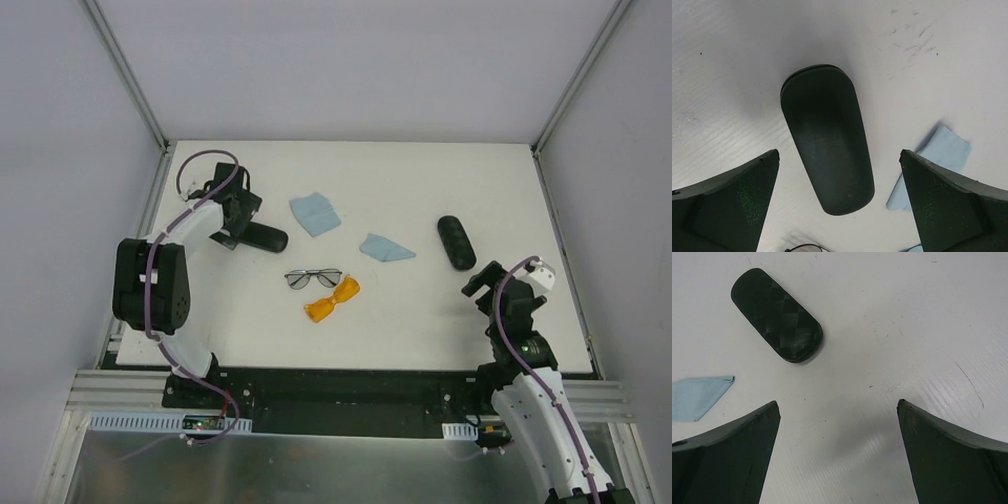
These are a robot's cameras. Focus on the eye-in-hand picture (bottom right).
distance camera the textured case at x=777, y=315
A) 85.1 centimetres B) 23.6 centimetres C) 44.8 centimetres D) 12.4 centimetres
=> B
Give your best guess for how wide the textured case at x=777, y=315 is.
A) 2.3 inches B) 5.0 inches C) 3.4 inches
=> A
